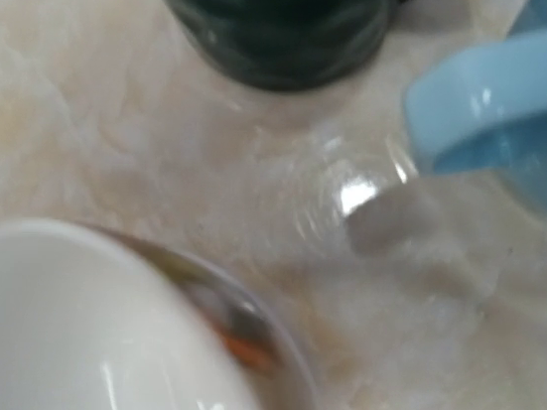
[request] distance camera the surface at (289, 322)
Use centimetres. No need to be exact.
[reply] ~18 centimetres
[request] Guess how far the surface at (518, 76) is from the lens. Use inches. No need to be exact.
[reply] ~3 inches
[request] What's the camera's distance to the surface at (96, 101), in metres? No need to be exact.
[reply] ~0.20 metres
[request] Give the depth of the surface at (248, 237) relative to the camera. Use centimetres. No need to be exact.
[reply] ~18 centimetres
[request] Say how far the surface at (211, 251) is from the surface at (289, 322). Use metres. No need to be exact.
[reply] ~0.04 metres
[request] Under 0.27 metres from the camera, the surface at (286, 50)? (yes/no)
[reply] Yes
